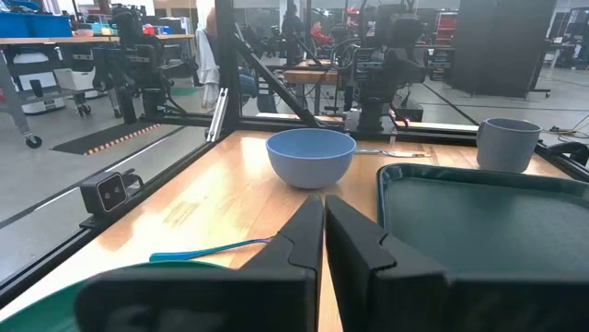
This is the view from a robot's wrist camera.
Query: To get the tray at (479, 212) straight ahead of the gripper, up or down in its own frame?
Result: The gripper should go down.
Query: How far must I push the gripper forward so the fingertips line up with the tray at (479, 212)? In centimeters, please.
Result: Still 27.8 centimeters.
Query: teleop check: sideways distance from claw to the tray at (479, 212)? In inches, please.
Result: For the tray at (479, 212): 10.1 inches right.
